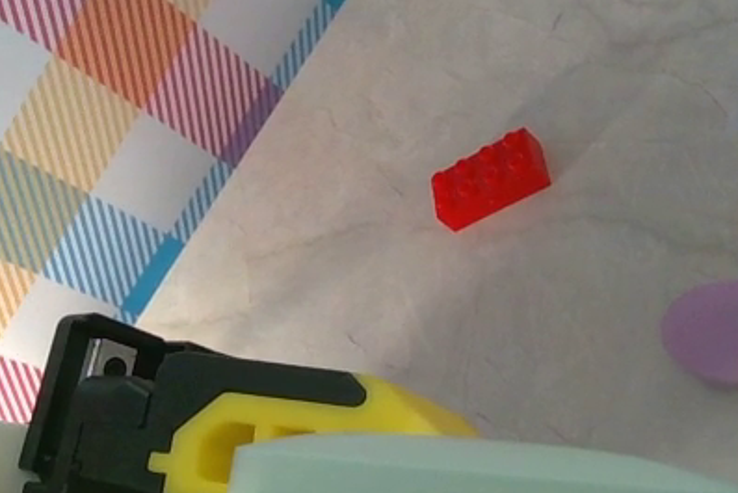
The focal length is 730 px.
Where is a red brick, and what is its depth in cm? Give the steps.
Pixel: (491, 177)
Endpoints: (433, 208), (543, 153)
Span in pixels = √((543 − 433)² + (208 − 153)²) = 123 px
Physical span ≈ 6.7 cm
Distance from the camera = focal length × physical span ÷ span in pixels = 730 × 6.7 ÷ 123 = 39.8 cm
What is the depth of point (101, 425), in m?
0.136
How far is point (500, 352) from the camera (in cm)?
38.8
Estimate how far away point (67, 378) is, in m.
0.153
